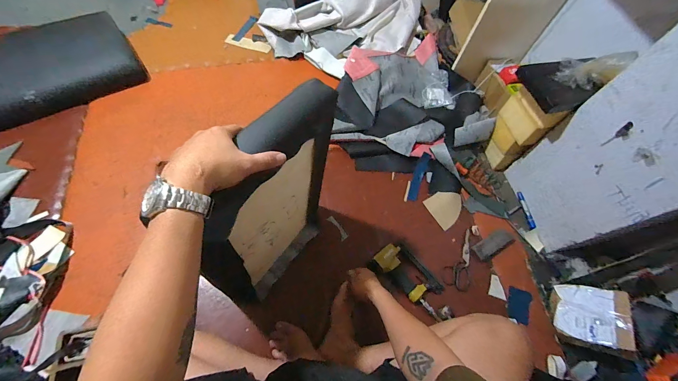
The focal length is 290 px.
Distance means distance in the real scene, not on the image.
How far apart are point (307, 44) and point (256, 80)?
0.28 m

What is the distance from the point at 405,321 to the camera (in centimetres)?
56.5

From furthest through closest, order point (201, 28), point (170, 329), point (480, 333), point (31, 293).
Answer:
point (201, 28)
point (31, 293)
point (480, 333)
point (170, 329)

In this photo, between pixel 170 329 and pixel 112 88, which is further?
pixel 112 88

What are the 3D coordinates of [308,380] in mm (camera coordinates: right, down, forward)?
(-48, 298, 451)

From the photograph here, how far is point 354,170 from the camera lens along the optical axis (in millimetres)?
1016

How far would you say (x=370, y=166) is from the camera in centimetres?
102.1

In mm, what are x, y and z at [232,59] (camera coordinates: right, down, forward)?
(-453, -557, 1216)

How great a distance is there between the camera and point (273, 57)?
4.094 ft

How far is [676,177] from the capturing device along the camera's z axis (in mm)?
617

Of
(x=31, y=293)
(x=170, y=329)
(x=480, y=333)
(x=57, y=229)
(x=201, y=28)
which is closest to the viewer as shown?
(x=170, y=329)

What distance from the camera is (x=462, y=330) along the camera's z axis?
23.05 inches

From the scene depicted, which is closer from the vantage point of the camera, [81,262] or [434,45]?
[81,262]

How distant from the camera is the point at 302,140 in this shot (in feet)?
1.61

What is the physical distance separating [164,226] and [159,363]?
0.12 meters

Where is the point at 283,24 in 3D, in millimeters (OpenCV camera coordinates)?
(-237, -705, 1217)

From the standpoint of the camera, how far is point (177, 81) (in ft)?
3.71

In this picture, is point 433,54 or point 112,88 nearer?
point 112,88

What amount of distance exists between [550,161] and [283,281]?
0.89 metres

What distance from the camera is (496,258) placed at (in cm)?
90.8

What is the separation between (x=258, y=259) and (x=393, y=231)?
471mm

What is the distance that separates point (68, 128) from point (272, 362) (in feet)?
3.42

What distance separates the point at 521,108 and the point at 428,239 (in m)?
0.51
